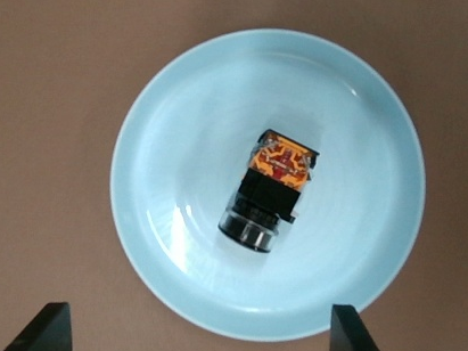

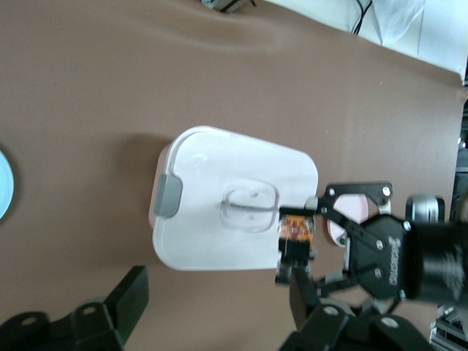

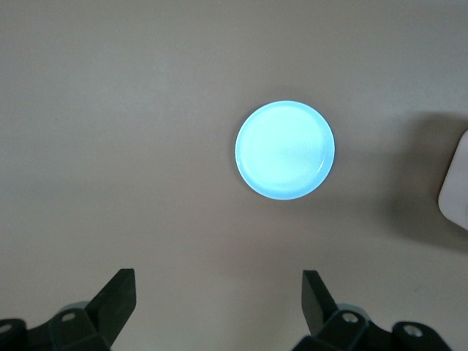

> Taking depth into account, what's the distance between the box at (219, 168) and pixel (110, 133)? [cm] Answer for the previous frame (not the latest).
22.0
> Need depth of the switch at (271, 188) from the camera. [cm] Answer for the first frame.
24.8
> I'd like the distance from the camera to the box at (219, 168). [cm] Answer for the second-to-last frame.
47.0
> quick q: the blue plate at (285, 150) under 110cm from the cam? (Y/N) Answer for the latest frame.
Y
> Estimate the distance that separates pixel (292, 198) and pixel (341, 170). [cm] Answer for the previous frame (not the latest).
36.2
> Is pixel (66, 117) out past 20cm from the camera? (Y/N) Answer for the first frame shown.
Y
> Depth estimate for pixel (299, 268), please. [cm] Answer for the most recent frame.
59.4
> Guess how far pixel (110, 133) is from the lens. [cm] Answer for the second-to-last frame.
51.7
